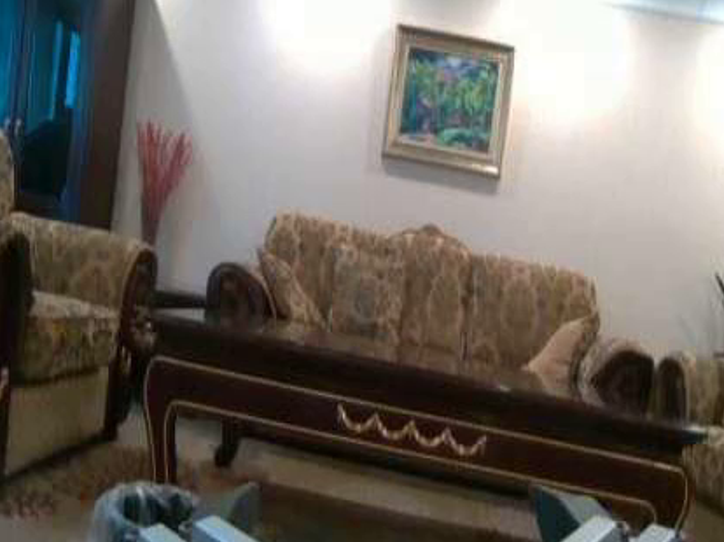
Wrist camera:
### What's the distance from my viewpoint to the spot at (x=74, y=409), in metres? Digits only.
2.07

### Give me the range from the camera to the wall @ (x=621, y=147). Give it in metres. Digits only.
3.61

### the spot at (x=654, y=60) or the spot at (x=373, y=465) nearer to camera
spot at (x=373, y=465)

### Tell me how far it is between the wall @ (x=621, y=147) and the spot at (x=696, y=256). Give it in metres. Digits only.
0.69

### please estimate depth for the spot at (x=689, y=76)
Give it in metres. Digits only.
3.58

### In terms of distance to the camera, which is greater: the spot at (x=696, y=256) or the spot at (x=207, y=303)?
spot at (x=696, y=256)

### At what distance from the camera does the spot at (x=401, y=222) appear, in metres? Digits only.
3.71

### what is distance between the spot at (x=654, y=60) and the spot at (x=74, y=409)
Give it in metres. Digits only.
3.57

